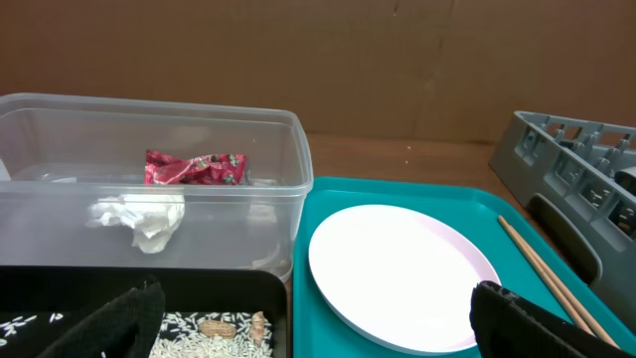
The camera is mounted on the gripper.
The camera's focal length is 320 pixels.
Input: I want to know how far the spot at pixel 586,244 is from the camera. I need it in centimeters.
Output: 35.8 centimeters
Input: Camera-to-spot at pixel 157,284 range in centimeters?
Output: 9.4 centimeters
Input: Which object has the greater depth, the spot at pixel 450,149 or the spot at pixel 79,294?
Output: the spot at pixel 450,149
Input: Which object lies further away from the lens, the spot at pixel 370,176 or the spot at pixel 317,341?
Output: the spot at pixel 370,176
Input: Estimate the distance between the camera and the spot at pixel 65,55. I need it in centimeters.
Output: 50.7 centimeters
